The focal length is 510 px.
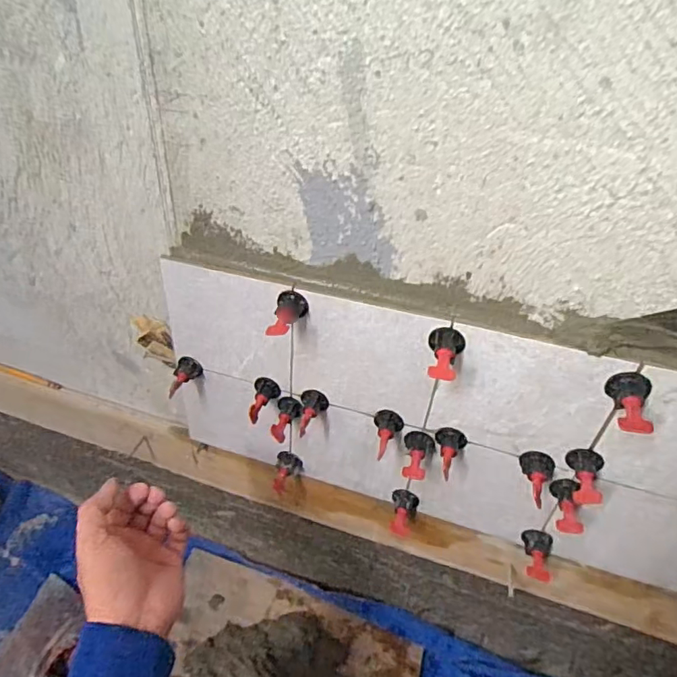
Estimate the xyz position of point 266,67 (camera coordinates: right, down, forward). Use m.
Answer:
(-0.056, -0.211, 0.377)

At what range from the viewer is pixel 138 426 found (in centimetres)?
73.6

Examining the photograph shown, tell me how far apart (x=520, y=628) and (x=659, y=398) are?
531mm

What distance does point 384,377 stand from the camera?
0.531 m

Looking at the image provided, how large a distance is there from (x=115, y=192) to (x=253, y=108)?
0.188m

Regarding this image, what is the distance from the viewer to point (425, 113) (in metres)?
0.374

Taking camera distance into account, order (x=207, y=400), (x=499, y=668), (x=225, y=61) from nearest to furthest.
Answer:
1. (x=225, y=61)
2. (x=207, y=400)
3. (x=499, y=668)

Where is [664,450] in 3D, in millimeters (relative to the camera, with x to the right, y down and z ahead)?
(288, 98, 491)

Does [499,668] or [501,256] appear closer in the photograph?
[501,256]

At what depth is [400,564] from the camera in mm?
797

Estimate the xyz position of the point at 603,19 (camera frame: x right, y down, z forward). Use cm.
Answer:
(16.0, -19.5, 31.5)

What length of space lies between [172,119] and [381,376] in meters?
0.317

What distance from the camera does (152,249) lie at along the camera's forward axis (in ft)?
1.712

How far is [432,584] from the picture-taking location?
32.06 inches

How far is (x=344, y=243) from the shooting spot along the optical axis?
0.462 m

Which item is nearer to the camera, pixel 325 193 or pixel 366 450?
pixel 325 193

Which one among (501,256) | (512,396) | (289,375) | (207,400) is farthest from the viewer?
(207,400)

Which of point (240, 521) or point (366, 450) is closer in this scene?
point (366, 450)

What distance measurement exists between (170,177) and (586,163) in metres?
0.351

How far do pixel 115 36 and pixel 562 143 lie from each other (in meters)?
0.360

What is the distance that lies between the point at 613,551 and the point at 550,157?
1.479 feet

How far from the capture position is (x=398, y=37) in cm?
34.5

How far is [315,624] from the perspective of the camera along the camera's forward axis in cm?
88.7
